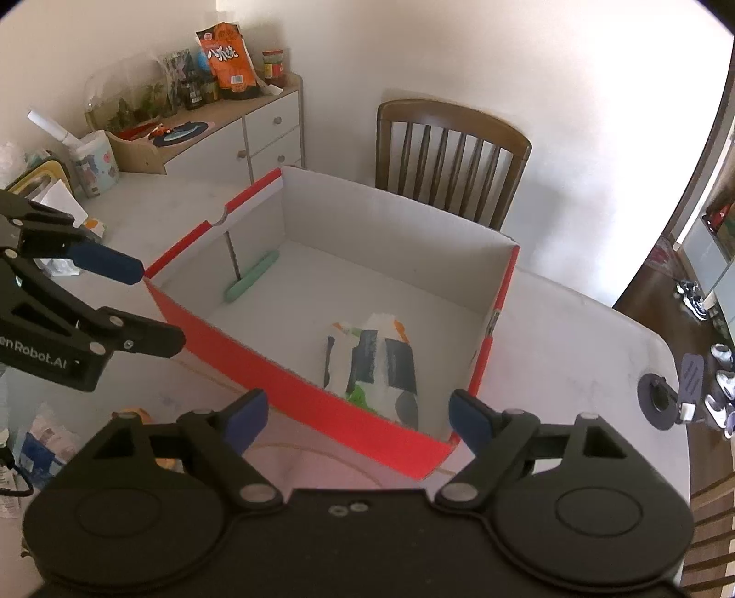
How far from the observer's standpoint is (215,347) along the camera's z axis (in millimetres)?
260

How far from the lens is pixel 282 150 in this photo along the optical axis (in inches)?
39.78

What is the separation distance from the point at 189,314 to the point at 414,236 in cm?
22.9

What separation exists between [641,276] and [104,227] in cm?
271.3

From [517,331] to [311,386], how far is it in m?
0.270

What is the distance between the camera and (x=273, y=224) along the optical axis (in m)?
0.400

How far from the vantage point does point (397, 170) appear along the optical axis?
103.3 cm

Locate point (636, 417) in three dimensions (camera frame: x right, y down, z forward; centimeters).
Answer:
(33.5, 12.9, 30.0)

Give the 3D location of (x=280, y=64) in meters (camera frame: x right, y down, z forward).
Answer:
(-0.263, -0.789, 0.853)

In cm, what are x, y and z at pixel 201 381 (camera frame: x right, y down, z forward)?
(-16.5, 7.1, 31.5)

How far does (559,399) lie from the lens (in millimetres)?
317

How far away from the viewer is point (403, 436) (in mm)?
198

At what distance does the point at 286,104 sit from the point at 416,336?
931mm

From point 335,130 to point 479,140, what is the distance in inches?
19.27

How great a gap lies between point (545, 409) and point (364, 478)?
199 millimetres

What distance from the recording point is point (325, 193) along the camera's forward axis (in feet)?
1.193

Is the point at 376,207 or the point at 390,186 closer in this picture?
the point at 376,207

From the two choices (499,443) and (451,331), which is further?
(451,331)

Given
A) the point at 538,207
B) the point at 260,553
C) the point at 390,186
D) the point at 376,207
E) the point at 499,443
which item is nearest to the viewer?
the point at 260,553

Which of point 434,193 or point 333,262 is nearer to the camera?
point 333,262

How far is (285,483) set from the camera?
0.259m

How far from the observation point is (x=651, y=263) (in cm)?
179.7

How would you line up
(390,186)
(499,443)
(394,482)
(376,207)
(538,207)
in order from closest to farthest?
(499,443), (394,482), (376,207), (538,207), (390,186)
